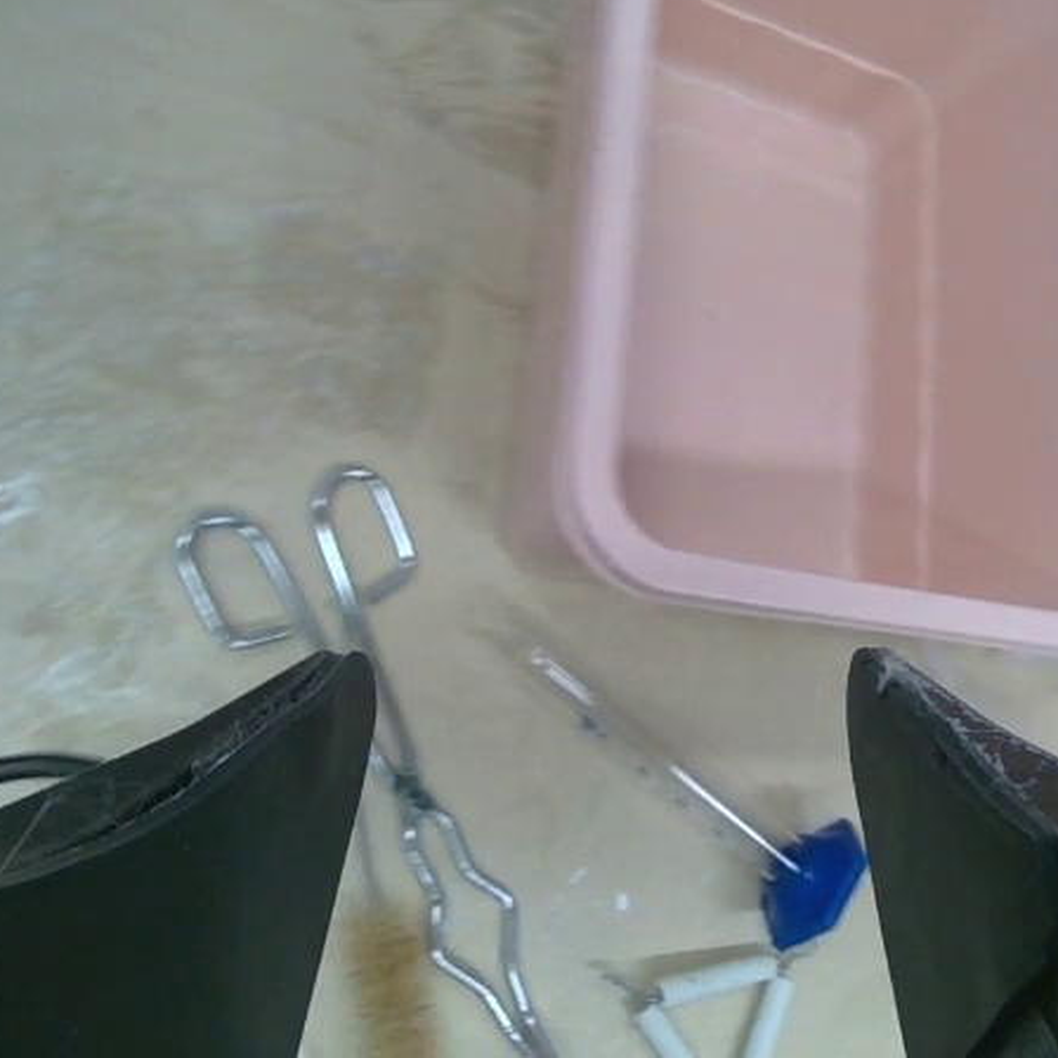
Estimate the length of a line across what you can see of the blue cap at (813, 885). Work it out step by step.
Physical span ≈ 3.5 cm
Edge pixels: (795, 841), (832, 928)
Span in pixels = √((832 − 795)² + (928 − 841)²) = 95 px
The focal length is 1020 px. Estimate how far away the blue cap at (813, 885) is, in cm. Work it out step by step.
Depth = focal length × physical span / span in pixels = 1020 × 3.5 / 95 = 37.6 cm
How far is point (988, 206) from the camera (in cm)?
43.4
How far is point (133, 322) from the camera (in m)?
0.35
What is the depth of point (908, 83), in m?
0.47
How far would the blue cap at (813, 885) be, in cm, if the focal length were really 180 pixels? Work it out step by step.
Depth = focal length × physical span / span in pixels = 180 × 3.5 / 95 = 6.6 cm
